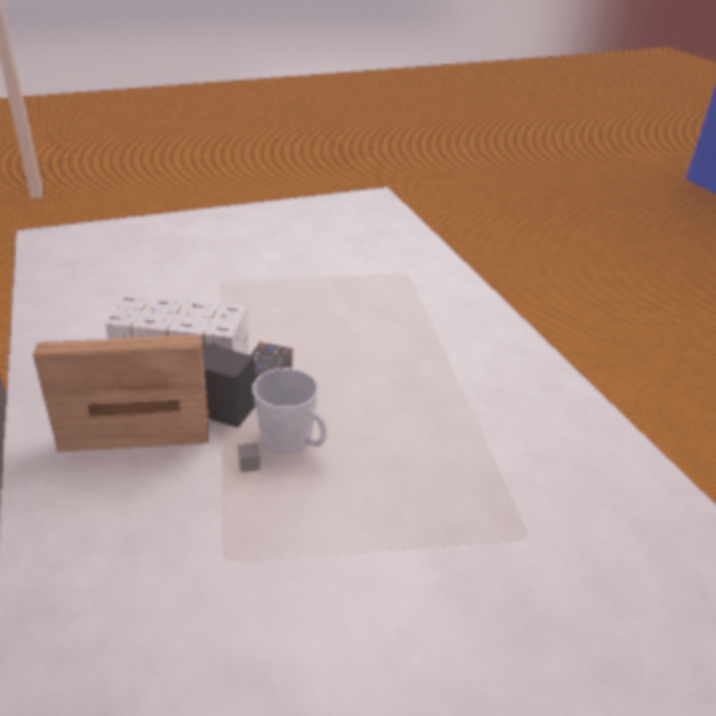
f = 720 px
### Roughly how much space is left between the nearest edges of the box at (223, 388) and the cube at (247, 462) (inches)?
2.5 inches

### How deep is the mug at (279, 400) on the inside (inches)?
3.1 inches

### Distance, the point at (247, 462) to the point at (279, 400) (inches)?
4.6 inches

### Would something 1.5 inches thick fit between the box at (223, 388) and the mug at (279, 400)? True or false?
false

